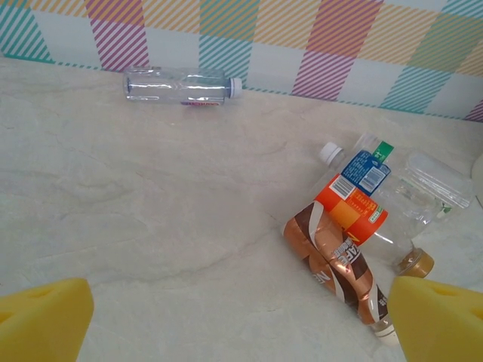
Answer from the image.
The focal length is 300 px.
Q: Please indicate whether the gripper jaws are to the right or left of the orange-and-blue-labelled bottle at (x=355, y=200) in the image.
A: left
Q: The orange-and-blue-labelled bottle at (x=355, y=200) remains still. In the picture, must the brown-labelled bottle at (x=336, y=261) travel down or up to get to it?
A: up
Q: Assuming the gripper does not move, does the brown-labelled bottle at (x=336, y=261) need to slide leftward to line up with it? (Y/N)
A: Y
